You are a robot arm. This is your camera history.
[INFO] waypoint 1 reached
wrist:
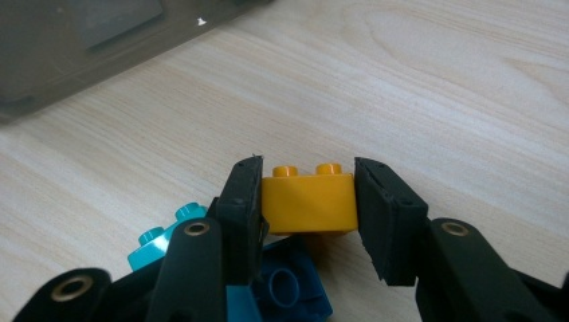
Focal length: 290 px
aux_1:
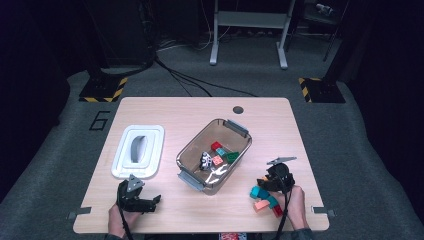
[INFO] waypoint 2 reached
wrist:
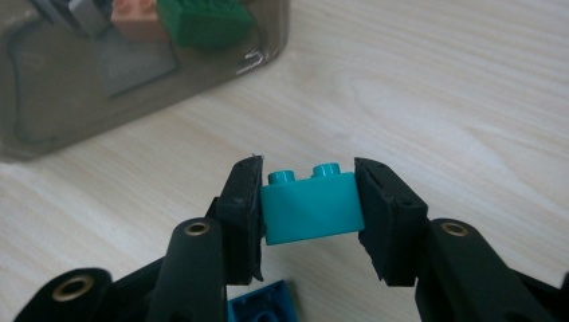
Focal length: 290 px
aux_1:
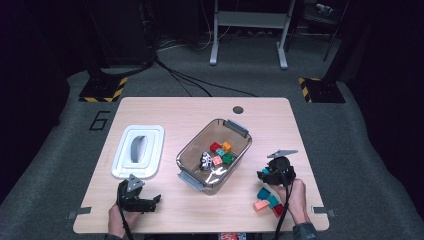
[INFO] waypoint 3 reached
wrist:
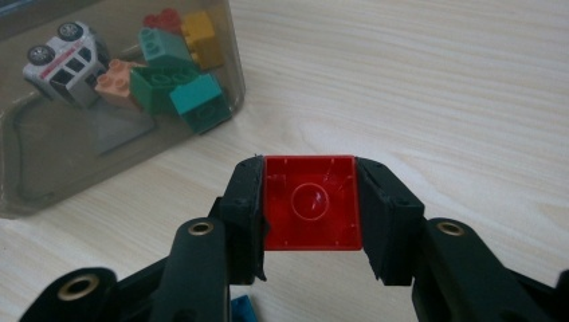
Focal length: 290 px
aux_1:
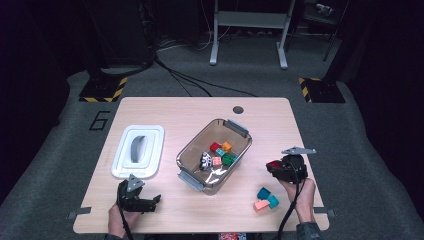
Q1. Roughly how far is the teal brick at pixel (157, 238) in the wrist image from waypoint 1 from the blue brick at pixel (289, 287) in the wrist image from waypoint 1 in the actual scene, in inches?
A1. 2.0 inches

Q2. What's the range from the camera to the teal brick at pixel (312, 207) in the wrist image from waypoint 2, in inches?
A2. 3.5 inches

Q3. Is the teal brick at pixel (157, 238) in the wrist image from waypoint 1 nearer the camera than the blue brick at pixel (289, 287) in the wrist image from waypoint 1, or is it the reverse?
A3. The teal brick

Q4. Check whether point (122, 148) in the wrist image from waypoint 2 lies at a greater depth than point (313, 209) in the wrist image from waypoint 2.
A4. Yes

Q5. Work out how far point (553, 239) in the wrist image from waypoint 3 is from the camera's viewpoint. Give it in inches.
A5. 6.5 inches

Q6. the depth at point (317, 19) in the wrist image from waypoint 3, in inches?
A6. 10.6 inches

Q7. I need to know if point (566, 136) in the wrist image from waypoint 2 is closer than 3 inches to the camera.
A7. No

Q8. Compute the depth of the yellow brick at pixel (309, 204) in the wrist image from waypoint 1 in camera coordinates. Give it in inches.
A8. 3.6 inches

